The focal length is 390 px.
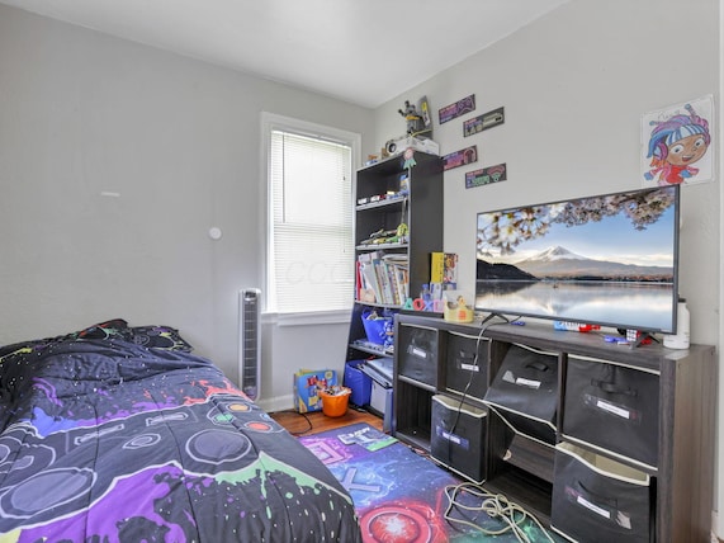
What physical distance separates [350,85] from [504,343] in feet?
6.95

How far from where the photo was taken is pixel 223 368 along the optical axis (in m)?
2.62

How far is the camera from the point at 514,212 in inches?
73.7

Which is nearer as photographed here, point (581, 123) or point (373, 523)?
point (373, 523)

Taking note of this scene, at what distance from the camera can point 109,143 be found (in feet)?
7.46

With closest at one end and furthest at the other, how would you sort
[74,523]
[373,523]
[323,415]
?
1. [74,523]
2. [373,523]
3. [323,415]

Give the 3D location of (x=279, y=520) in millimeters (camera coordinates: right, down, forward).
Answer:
(-186, 562, 870)

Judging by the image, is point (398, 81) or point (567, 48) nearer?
point (567, 48)

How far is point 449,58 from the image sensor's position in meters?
2.45

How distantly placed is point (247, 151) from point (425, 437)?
2183mm

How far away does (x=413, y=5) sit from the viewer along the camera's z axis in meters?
1.97

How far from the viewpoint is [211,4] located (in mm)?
1972

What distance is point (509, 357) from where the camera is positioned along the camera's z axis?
1.77m

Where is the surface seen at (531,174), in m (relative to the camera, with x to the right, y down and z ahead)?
(0.91, -0.52, 2.06)

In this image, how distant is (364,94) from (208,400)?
7.99 feet

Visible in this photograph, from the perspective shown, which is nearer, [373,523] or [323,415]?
[373,523]

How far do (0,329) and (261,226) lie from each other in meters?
1.51

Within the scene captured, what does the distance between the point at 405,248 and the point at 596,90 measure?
1.36 meters

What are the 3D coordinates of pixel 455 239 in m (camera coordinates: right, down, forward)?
(0.61, -0.21, 2.49)

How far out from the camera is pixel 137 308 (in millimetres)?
2342

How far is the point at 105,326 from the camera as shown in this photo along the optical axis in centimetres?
220

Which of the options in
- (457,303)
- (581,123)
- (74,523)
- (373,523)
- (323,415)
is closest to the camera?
(74,523)

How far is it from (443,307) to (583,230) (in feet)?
3.09
